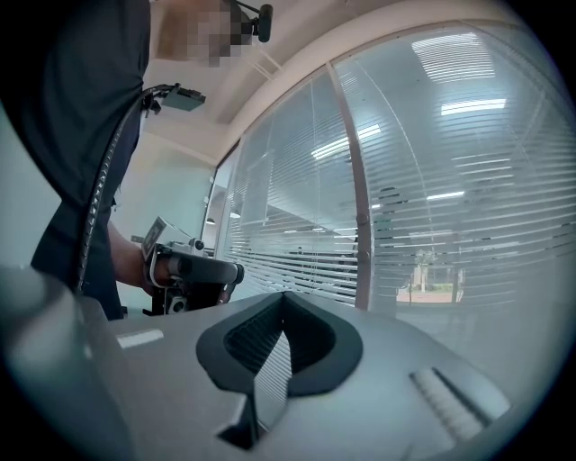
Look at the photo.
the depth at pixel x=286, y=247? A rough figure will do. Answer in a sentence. Looking through the camera, pixel x=286, y=247 is about 56 centimeters away.
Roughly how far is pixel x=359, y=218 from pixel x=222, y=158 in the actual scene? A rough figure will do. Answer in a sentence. The vector from pixel x=359, y=218 to pixel x=222, y=158 has a length of 218 centimeters.
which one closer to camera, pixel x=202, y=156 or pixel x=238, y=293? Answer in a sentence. Of the two, pixel x=202, y=156 and pixel x=238, y=293, the one nearest the camera is pixel x=238, y=293.
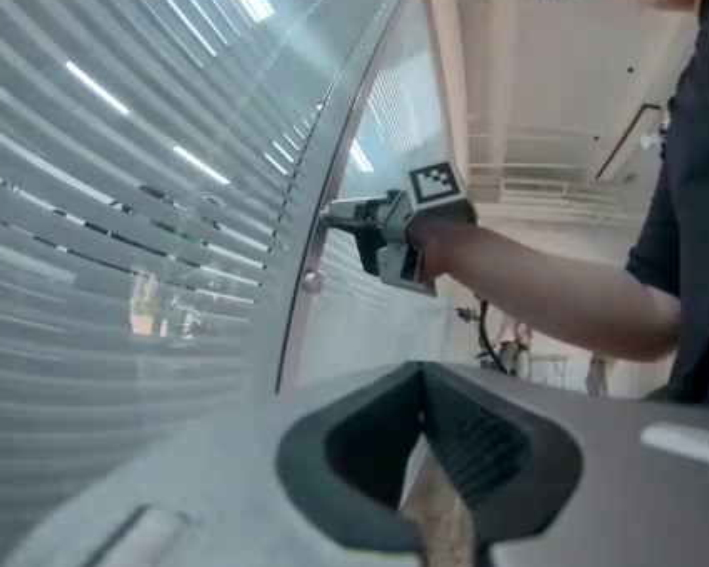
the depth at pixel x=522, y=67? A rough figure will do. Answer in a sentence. Looking through the camera, pixel x=522, y=67 is about 156 centimeters away.
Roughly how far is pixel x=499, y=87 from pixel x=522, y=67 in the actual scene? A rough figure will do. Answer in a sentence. The vector from pixel x=499, y=87 to pixel x=522, y=67 has a length of 34 centimeters.
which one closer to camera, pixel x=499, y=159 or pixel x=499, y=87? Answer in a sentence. Of the two, pixel x=499, y=159 and pixel x=499, y=87, the one nearest the camera is pixel x=499, y=87.
